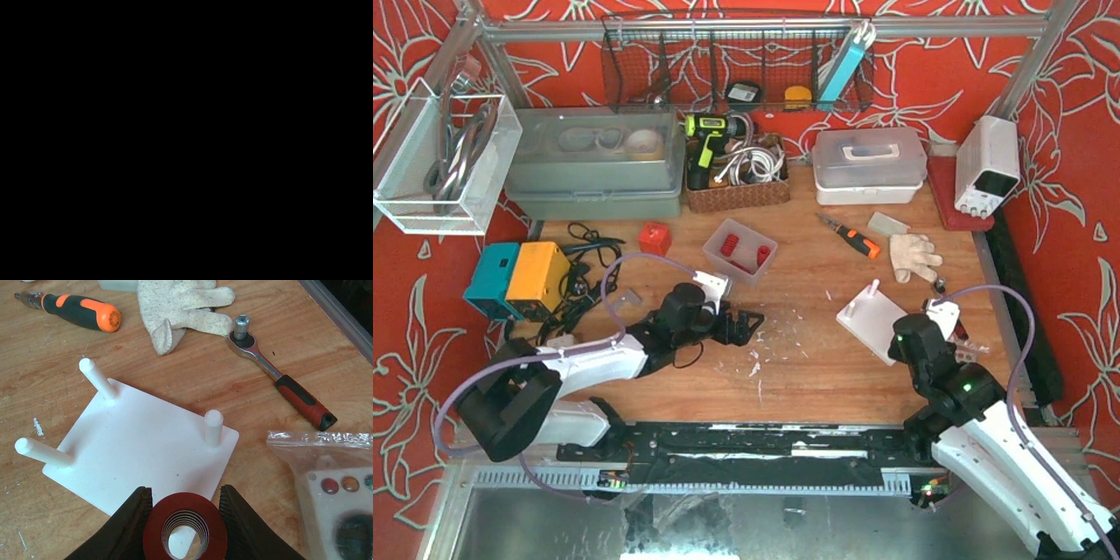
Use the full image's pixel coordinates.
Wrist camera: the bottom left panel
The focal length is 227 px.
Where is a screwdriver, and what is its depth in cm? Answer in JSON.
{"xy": [76, 310], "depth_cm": 28.3}
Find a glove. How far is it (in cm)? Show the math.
Location: (181, 306)
Edges: (141, 317), (230, 317)
Size in the image = 230 - 141 = 89 px
True size ≈ 11.1 cm
Depth = focal length × true size / size in the image = 227 × 11.1 / 89 = 28.3 cm
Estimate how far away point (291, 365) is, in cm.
25.7
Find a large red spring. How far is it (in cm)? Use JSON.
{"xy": [185, 501], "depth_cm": 8.8}
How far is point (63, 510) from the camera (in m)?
0.218
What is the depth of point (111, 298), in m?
0.333
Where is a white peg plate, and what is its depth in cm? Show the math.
Location: (146, 449)
Edges: (97, 507), (148, 394)
Size in the image = √((148 - 97)² + (507 - 394)²) = 124 px
True size ≈ 12.0 cm
Depth = focal length × true size / size in the image = 227 × 12.0 / 124 = 22.0 cm
